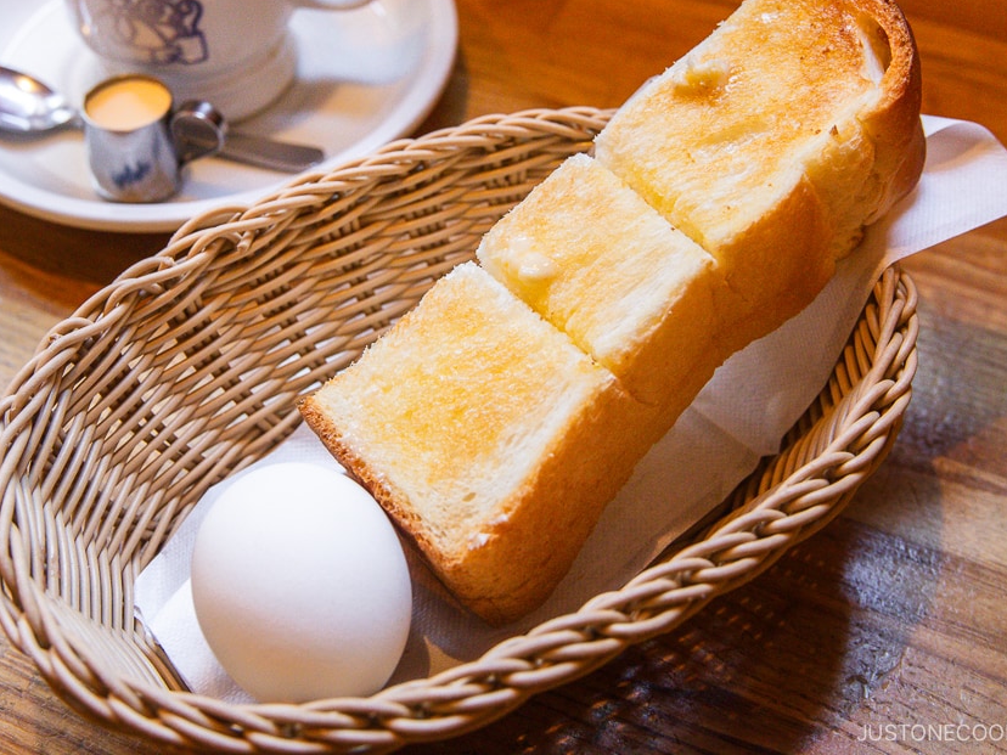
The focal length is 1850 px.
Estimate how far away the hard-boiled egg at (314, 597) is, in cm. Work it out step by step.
Edge pixels: (301, 462), (301, 702)
True size ≈ 5.4 cm
Apparent size = 702 − 462 = 240 px
Distance = focal length × true size ÷ apparent size = 1850 × 5.4 ÷ 240 = 41.6 cm
